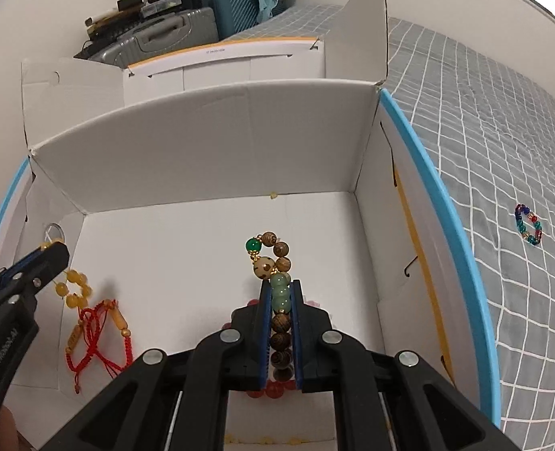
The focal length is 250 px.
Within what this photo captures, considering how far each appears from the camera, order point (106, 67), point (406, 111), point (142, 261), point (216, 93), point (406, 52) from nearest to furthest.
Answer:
point (216, 93), point (142, 261), point (106, 67), point (406, 111), point (406, 52)

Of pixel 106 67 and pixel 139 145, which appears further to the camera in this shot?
pixel 106 67

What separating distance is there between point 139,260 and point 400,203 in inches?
8.91

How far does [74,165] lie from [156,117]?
0.376ft

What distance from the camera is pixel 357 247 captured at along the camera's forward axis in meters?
0.208

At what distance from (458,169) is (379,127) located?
0.203m

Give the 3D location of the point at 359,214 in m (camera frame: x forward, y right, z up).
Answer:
(0.225, 0.077, 0.011)

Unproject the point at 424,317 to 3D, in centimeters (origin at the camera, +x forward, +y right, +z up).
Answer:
(10.8, 7.8, -4.9)

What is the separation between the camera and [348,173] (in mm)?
216

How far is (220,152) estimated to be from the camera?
19.4 cm

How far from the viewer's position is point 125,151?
0.179m

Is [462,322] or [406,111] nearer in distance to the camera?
[462,322]

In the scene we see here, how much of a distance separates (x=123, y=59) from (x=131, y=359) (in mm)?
670

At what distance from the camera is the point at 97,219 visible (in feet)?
0.793

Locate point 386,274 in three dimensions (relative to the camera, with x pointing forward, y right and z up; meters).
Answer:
(0.166, 0.079, -0.035)

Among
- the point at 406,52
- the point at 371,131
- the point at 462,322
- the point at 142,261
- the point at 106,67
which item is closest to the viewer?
the point at 462,322

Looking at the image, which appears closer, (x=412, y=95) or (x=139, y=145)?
(x=139, y=145)

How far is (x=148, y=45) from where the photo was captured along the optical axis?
482 millimetres

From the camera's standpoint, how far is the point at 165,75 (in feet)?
1.057

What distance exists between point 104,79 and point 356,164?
15.17 inches

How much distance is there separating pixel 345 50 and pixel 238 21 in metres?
0.748

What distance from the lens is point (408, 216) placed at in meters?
0.126

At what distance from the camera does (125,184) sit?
0.701ft
